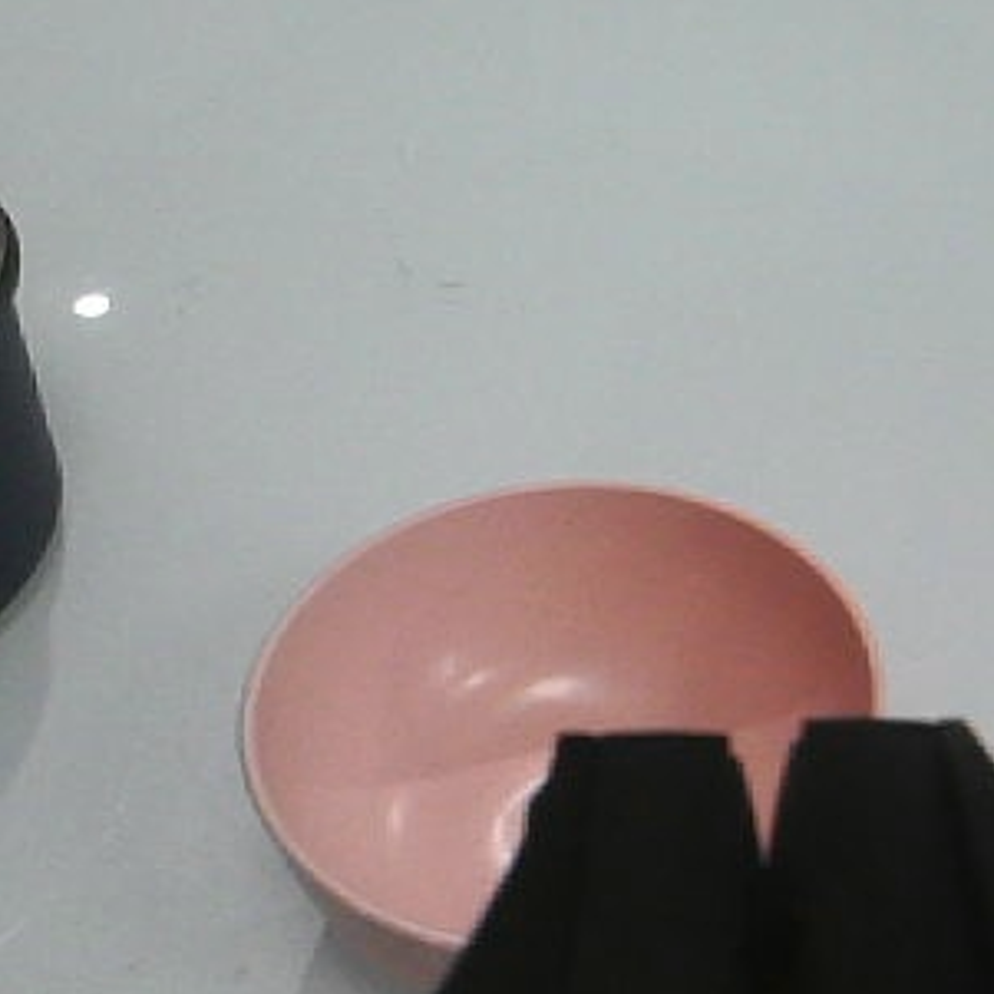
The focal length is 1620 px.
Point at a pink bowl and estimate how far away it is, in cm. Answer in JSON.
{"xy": [510, 648], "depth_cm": 39.5}
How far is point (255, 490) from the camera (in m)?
0.484
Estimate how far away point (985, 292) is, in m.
0.585
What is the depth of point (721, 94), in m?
0.714
